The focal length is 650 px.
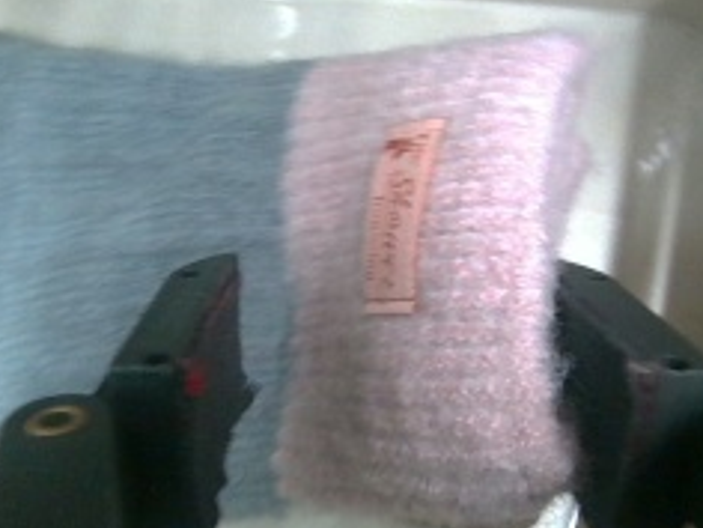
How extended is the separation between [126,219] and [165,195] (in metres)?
0.010

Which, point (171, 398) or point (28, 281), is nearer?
point (171, 398)

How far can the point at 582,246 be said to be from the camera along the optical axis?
0.471 feet

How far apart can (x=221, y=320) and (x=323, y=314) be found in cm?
2.7

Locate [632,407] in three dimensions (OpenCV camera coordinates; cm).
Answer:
(3.1, 1.6, 7.3)

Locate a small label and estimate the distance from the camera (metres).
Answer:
[397, 222], 0.110 metres

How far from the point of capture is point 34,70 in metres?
0.148

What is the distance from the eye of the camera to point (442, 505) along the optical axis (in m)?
0.095

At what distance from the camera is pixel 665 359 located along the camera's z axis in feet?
0.242

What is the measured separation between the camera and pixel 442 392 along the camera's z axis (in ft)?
0.334

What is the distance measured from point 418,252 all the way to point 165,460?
0.174ft

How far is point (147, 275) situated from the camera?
14.1cm

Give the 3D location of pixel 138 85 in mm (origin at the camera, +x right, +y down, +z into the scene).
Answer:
(-50, -41, 149)

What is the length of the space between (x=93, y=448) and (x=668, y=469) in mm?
64

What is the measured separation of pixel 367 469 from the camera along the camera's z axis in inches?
4.10

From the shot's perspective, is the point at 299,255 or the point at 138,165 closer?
the point at 299,255

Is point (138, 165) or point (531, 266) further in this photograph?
point (138, 165)

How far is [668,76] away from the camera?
14.6 cm
